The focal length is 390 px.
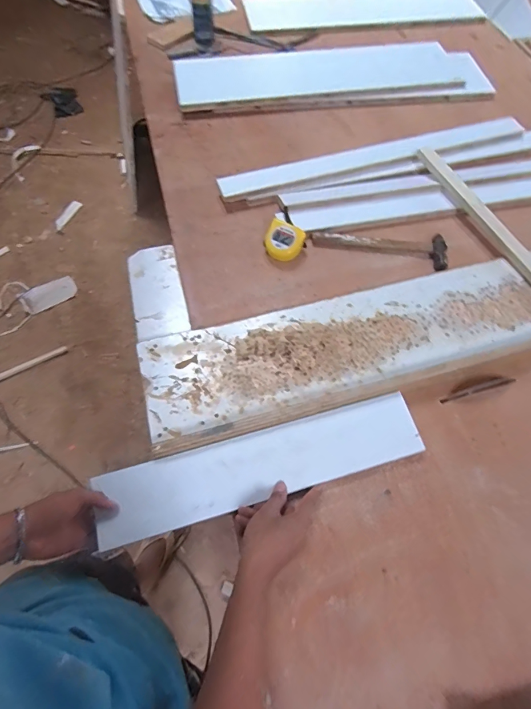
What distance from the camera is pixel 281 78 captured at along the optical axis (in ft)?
3.684

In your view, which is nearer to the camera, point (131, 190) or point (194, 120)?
point (194, 120)

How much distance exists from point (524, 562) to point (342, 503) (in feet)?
0.910

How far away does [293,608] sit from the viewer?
0.527m

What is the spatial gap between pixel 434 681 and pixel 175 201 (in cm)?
96.2

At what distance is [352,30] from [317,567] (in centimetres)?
156.7

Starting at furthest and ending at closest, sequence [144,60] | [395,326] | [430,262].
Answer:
[144,60] → [430,262] → [395,326]

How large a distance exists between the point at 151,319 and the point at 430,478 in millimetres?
564

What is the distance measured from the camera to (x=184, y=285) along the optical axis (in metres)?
0.781

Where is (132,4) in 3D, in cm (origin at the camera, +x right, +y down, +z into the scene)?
(-45.4, -119.5, 132.4)

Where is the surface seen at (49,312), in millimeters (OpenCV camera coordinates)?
(-923, -179, 1655)

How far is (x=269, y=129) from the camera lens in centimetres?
104.9

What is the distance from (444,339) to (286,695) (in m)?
0.594

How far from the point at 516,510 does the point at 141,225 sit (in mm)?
1852

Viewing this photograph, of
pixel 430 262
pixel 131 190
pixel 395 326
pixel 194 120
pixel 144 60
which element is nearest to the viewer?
pixel 395 326

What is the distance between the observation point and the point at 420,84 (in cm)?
110.2

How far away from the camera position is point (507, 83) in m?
1.131

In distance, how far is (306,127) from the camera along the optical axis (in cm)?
105.7

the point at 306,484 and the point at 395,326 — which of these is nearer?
the point at 306,484

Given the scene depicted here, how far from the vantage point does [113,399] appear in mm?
1510

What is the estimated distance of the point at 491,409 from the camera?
67.3 cm

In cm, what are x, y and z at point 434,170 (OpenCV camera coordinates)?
(40.5, -44.0, 92.9)

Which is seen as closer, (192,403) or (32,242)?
(192,403)
